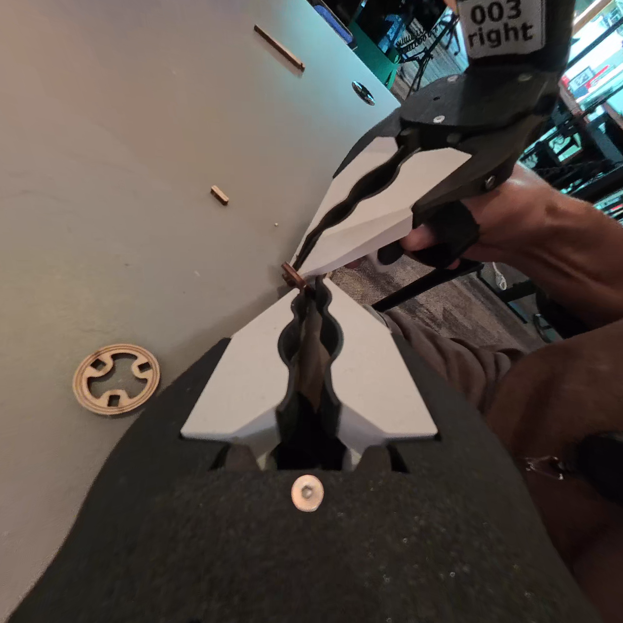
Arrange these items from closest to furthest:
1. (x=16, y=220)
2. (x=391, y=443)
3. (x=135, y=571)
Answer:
(x=135, y=571) < (x=391, y=443) < (x=16, y=220)

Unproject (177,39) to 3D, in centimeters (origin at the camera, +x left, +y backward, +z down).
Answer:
(9.2, -18.0, -18.8)

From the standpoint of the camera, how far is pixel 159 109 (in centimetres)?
15.2

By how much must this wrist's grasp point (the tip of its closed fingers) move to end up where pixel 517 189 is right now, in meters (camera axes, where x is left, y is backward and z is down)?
(-0.135, -0.019, -0.066)

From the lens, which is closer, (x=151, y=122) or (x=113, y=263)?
(x=113, y=263)

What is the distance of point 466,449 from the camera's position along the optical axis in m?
0.061

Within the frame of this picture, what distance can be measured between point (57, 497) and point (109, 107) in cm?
17.4

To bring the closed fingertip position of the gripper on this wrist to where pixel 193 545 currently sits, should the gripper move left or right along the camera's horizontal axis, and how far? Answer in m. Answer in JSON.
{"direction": "left", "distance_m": 0.020}

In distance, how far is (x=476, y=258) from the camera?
228mm

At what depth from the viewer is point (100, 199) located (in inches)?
4.61

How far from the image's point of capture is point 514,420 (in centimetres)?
18.4

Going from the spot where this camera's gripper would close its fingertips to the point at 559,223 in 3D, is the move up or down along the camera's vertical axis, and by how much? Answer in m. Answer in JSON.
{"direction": "up", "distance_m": 0.050}

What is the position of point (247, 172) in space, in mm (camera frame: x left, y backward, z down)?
(42, -170, -90)

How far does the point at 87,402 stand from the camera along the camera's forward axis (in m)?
0.088

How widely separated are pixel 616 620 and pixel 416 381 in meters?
0.144

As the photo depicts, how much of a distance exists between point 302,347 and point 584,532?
0.165 m

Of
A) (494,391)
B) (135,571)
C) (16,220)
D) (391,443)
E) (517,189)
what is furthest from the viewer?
(494,391)

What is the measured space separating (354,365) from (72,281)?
0.111 m

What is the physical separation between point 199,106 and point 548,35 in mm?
189

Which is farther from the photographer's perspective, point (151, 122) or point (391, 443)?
point (151, 122)

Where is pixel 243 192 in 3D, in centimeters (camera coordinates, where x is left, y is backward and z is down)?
(4.2, -16.1, -7.3)

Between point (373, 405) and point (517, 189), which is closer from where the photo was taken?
point (373, 405)

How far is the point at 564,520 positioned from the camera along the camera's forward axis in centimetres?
13.5

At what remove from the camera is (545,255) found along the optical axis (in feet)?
0.692

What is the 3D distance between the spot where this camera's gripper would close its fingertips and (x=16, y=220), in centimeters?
12.5

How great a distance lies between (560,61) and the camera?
135 millimetres

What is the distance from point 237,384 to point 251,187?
0.136 meters
